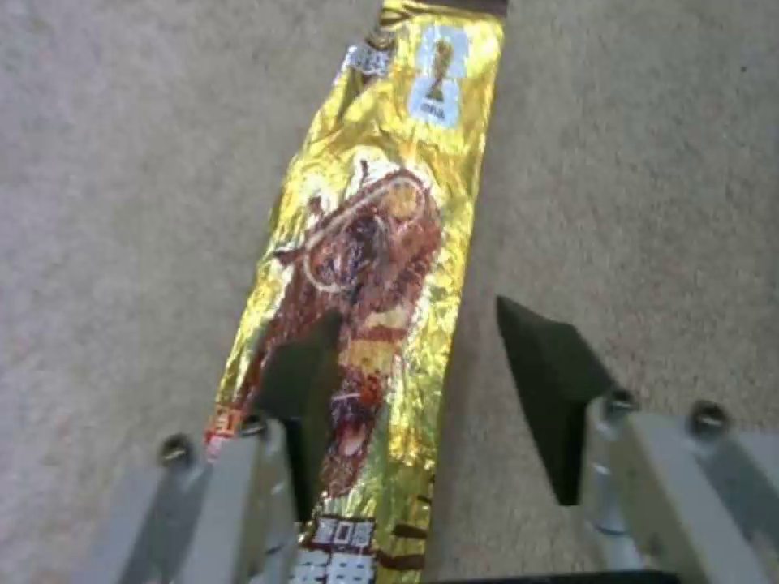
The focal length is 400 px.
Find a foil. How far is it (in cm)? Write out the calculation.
Location: (382, 202)
Edges: (256, 270), (460, 301)
Apparent size = √((460 − 256)² + (301 − 270)²) = 206 px
True size ≈ 6.9 cm
Distance = focal length × true size ÷ apparent size = 400 × 6.9 ÷ 206 = 13.4 cm
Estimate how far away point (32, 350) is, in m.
0.135
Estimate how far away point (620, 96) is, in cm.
17.7
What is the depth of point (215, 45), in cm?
16.9
